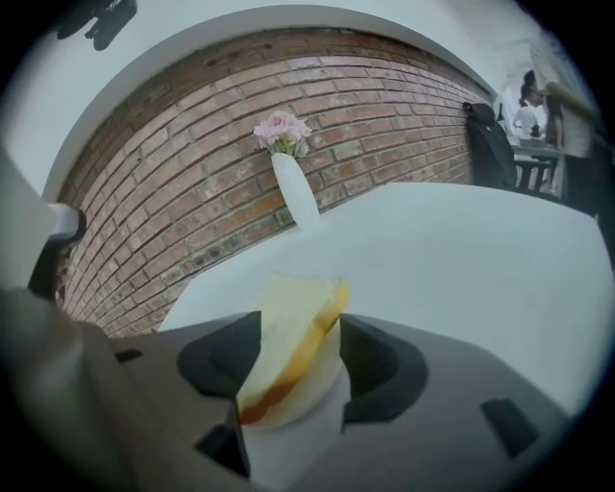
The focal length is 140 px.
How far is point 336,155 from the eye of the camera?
406mm

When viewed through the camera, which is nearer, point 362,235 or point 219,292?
point 362,235

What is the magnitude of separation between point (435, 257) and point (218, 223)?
48.9 cm

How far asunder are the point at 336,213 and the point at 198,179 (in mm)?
408

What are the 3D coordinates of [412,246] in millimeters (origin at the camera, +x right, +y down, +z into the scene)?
(147, 1, 171)

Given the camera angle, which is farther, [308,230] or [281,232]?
[281,232]

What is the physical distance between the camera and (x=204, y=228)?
38.3 cm

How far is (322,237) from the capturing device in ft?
1.000

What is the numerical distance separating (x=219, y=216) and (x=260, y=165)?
0.620 ft

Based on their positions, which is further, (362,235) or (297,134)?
(297,134)

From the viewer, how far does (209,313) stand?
219 millimetres

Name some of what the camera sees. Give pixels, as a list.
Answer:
- plate (307,399)
- bread (288,336)

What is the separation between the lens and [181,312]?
250 mm

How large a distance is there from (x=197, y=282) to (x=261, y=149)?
1.403ft

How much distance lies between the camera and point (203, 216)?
37.2 cm

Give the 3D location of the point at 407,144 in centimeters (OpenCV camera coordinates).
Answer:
(41.9, -41.0, 44.5)

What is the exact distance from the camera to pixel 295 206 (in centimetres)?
35.8

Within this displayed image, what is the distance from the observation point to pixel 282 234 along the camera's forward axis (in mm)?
421
